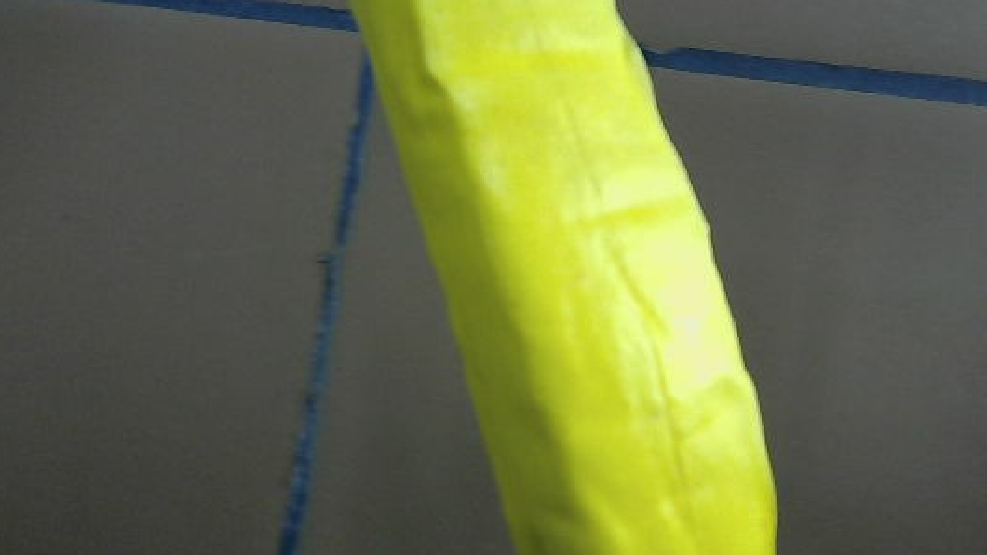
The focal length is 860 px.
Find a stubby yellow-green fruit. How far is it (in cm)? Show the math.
Location: (615, 399)
Edge pixels: (428, 241), (682, 168)
Apparent size = √((682 − 428)² + (241 − 168)²) = 264 px
True size ≈ 3.7 cm
Depth = focal length × true size / apparent size = 860 × 3.7 / 264 = 12.1 cm
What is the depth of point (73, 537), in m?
0.415
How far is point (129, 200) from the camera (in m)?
0.421
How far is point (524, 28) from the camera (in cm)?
11.7
